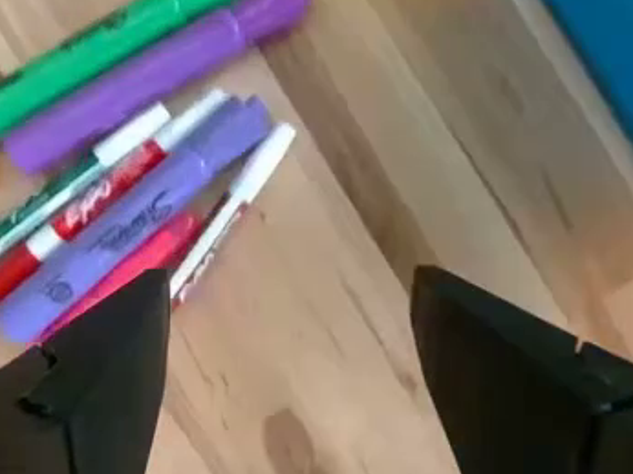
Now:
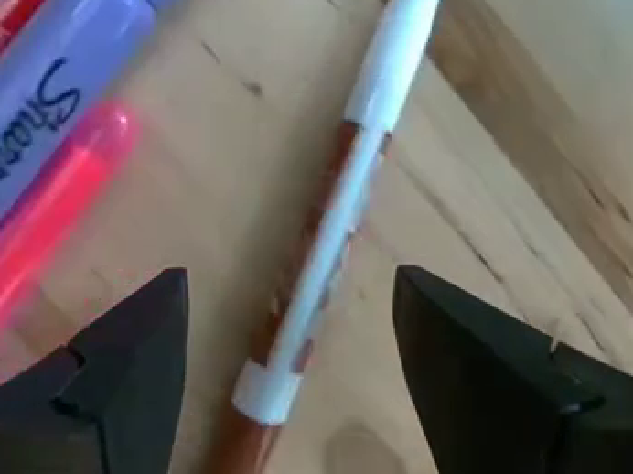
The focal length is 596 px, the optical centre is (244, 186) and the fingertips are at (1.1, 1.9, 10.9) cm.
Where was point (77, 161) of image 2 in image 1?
[164, 238]
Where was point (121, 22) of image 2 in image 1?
[197, 178]
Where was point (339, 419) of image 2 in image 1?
[277, 404]
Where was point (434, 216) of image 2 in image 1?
[349, 303]
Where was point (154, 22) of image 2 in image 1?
[213, 178]
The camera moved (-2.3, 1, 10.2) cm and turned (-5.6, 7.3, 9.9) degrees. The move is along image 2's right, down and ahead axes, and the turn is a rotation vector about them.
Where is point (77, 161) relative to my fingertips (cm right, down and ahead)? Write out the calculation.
Same point in image 1: (164, 238)
Lens distortion: small
With the camera's turn undone = (164, 238) rotated by (5.6, -7.3, -9.9) degrees = (91, 200)
Shift in y = 200 - 161 = 39 px
Pixels from centre = 200 - 186 = 14 px
Depth = (focal length × move down - pixels from centre × move ahead) / shift = (596 × 1 - 14 × 10.2) / 39 = (596 - 142.8) / 39 = 453.2 / 39 = 11.6 cm
Right of the camera = (x - centre x) × depth / focal length = (77 - 244) × 11.6 / 596 = -3.3 cm
Down from the camera = (y - centre y) × depth / focal length = (161 - 186) × 11.6 / 596 = -0.5 cm
From the fingertips = (right, down, depth) - fingertips = (-3.3, -0.5, 11.6) - (1.1, 1.9, 10.9) = (-4.4, -2.4, 0.7) cm
Would closing now pinch that exact spot? no
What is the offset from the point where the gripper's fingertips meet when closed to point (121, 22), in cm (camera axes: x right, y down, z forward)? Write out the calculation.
Same point in image 1: (197, 178)
Lens distortion: small
With the camera's turn undone = (197, 178) rotated by (5.6, -7.3, -9.9) degrees = (113, 134)
Shift in y = 134 - 22 = 112 px
Pixels from centre = 134 - 186 = -52 px
Depth = (focal length × move down - pixels from centre × move ahead) / shift = (596 × 1 - (-52) × 10.2) / 112 = (596 - (-530.4)) / 112 = 1126.4 / 112 = 10.1 cm
Right of the camera = (x - centre x) × depth / focal length = (121 - 244) × 10.1 / 596 = -2.1 cm
Down from the camera = (y - centre y) × depth / focal length = (22 - 186) × 10.1 / 596 = -2.8 cm
From the fingertips = (right, down, depth) - fingertips = (-2.1, -2.8, 10.1) - (1.1, 1.9, 10.9) = (-3.2, -4.7, -0.8) cm
Would closing now pinch that exact spot? no
